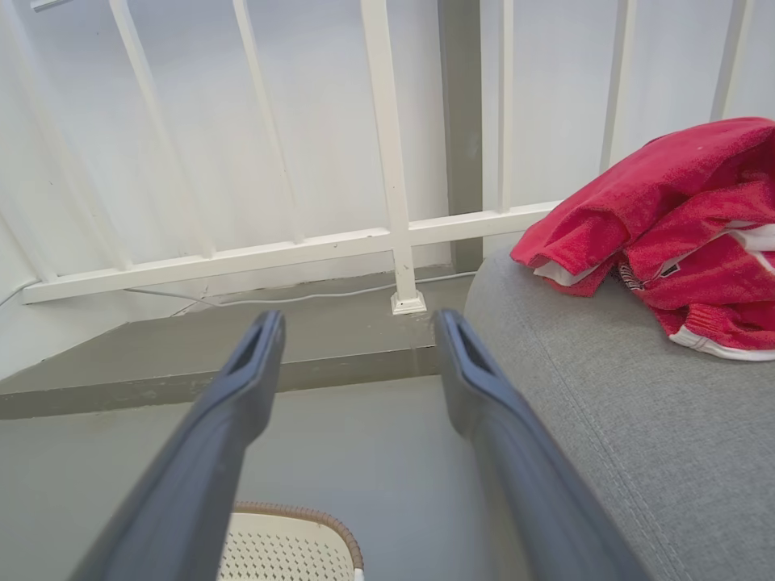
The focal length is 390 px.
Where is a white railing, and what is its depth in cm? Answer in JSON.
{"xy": [508, 219], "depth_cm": 75.7}
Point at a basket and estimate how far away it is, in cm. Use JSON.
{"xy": [292, 543], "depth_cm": 45.5}
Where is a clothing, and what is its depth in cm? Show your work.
Location: (690, 216)
Endpoints: (628, 157), (761, 359)
Span in the image = sqrt((761 - 628)^2 + (359 - 157)^2) = 242 px
Physical span ≈ 16.6 cm
Distance from the camera = focal length * physical span / span in the image = 390 * 16.6 / 242 = 26.8 cm
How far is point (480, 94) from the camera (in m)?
0.82
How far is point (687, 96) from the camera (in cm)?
86.4
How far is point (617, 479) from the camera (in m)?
0.24
